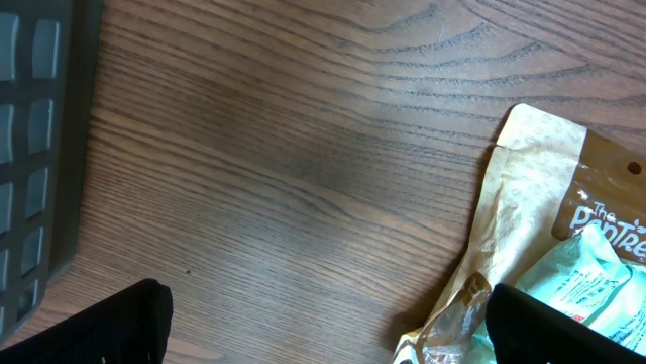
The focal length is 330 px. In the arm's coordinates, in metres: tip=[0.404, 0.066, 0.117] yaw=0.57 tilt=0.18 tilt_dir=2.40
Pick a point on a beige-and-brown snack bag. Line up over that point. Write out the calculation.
Beige-and-brown snack bag: pixel (563, 182)
Spot straight below the gripper: (332, 181)
Error right in the picture ~ 0.134 m
Error up in the picture ~ 0.008 m
Picture right, in the arm's axes = (cos(yaw), sin(yaw)) = (cos(0.57), sin(0.57)) = (0.842, 0.540)
Picture up, in the arm's axes = (-sin(yaw), cos(yaw)) = (-0.540, 0.842)
Move = error right * picture right + error up * picture up = 0.134 * (0.842, 0.540) + 0.008 * (-0.540, 0.842) = (0.109, 0.079) m
Goal = tip + move = (0.404, 0.066) + (0.109, 0.079) = (0.513, 0.145) m
Distance to move = sqrt(0.109**2 + 0.079**2) = 0.135 m
Lined up to begin with (within 0.02 m)? 0.135 >= 0.02, so no
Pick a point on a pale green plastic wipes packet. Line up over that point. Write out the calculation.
Pale green plastic wipes packet: pixel (581, 281)
Spot straight below the gripper: (332, 181)
Error right in the picture ~ 0.123 m
Error up in the picture ~ -0.030 m
Picture right, in the arm's axes = (cos(yaw), sin(yaw)) = (cos(0.57), sin(0.57)) = (0.842, 0.540)
Picture up, in the arm's axes = (-sin(yaw), cos(yaw)) = (-0.540, 0.842)
Move = error right * picture right + error up * picture up = 0.123 * (0.842, 0.540) + (-0.030) * (-0.540, 0.842) = (0.120, 0.041) m
Goal = tip + move = (0.404, 0.066) + (0.120, 0.041) = (0.524, 0.107) m
Distance to move = sqrt(0.120**2 + 0.041**2) = 0.127 m
Lined up to begin with (within 0.02 m)? 0.127 >= 0.02, so no
